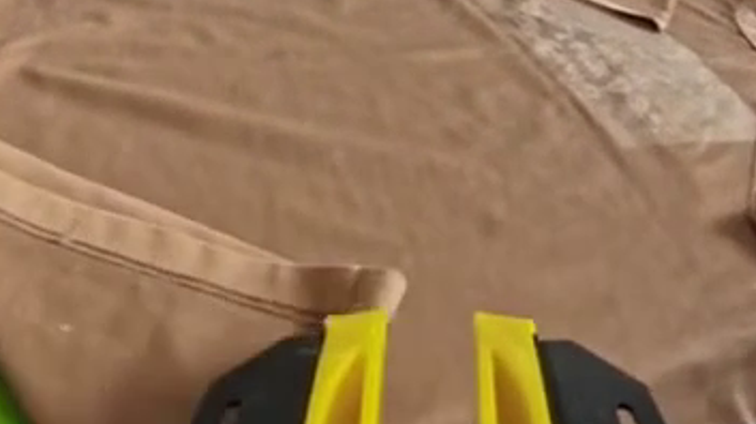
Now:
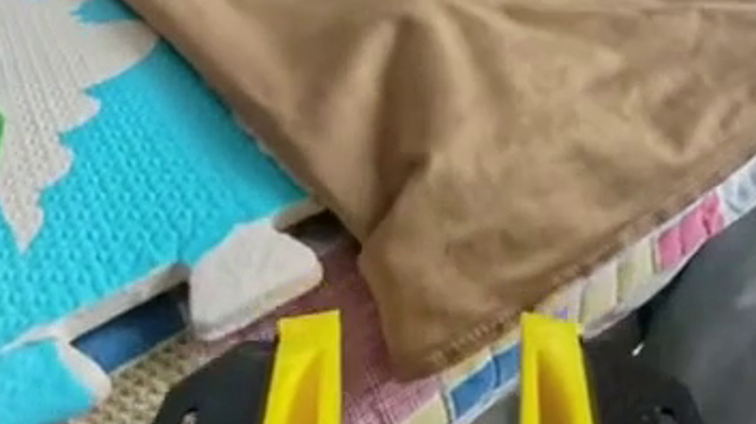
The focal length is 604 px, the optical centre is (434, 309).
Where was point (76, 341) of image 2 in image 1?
hidden
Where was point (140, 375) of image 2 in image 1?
hidden
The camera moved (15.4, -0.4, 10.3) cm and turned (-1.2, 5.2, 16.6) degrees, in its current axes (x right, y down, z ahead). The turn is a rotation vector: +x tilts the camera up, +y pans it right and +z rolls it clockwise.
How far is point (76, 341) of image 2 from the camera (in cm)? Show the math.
Same point in image 1: hidden, so can't triangulate
Estimated depth ≈ 20.5 cm
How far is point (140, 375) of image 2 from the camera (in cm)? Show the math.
Same point in image 1: hidden, so can't triangulate
Estimated depth ≈ 21.3 cm
